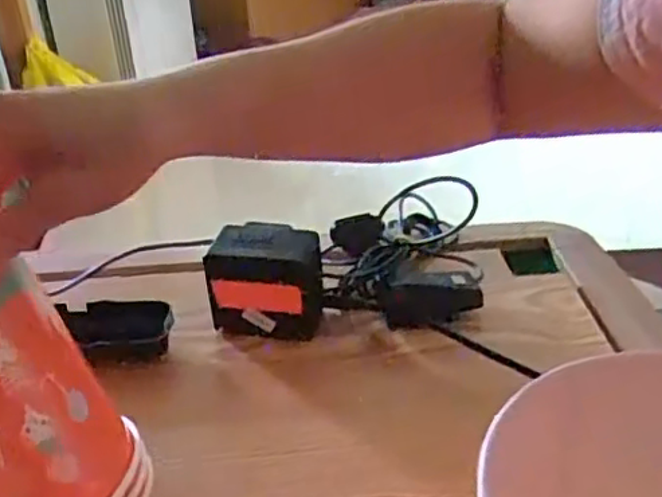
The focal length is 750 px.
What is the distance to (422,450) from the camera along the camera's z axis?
455 millimetres

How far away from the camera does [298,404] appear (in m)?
0.499

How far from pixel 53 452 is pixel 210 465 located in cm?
14.7

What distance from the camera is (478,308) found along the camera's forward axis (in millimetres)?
570

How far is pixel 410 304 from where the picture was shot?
0.564 meters

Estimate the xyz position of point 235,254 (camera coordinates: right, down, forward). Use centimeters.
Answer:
(-6.9, 0.5, 53.7)

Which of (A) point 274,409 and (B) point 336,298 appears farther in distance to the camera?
(B) point 336,298

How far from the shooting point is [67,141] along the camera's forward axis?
32.6 centimetres

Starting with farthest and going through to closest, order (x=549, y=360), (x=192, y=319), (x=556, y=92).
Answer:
(x=192, y=319) > (x=549, y=360) > (x=556, y=92)

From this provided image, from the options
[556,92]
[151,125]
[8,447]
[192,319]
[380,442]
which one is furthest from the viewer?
[192,319]

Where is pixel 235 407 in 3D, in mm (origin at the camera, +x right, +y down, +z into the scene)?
(-64, 107, 495)

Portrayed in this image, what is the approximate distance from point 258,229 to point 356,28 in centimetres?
19.7

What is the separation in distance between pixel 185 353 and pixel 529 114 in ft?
0.933

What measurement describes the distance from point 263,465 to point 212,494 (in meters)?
0.038

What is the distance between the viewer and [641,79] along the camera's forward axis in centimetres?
34.9

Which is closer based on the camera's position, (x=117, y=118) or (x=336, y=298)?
(x=117, y=118)

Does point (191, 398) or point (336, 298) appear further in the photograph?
point (336, 298)

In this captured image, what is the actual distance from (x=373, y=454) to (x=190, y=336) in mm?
183

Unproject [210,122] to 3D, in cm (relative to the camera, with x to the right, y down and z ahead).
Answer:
(-5.9, -6.1, 36.6)

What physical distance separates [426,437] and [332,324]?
12.9 cm

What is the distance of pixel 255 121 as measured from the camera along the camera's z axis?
14.99 inches

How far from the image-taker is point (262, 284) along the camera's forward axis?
1.755 feet

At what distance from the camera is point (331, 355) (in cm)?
54.1
